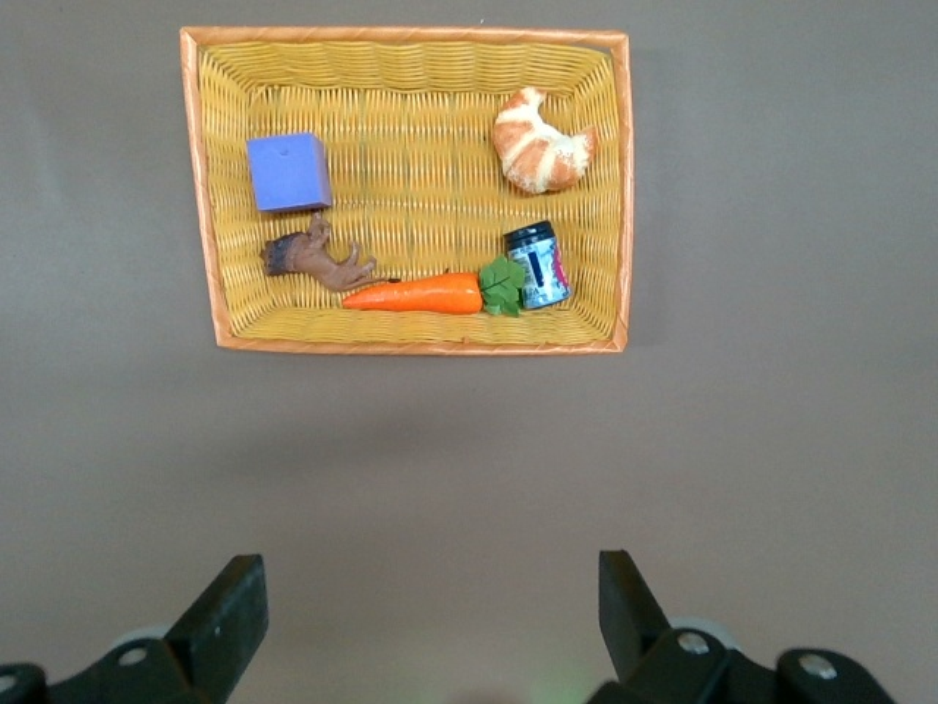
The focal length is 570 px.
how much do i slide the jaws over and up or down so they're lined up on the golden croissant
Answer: 0.080 metres to the right / 0.195 metres up
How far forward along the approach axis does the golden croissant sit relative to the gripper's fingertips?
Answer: 0.383 metres
